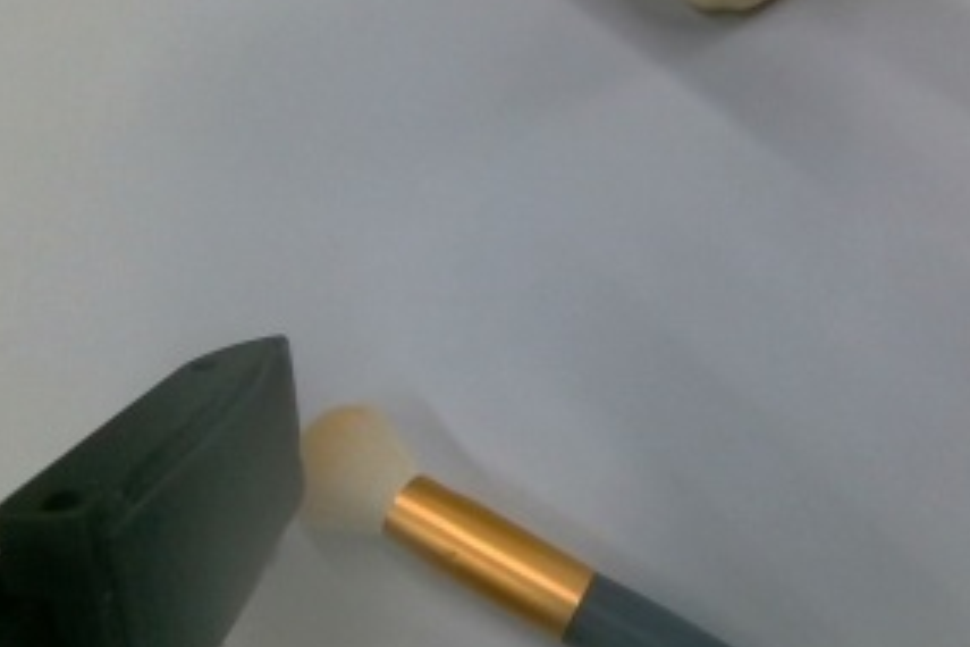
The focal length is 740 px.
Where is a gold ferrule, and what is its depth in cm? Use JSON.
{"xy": [502, 563], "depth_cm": 16.0}
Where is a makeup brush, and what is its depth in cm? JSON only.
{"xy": [372, 495], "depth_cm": 16.3}
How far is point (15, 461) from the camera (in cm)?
19.4
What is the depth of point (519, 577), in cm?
15.9
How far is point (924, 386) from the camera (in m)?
0.186
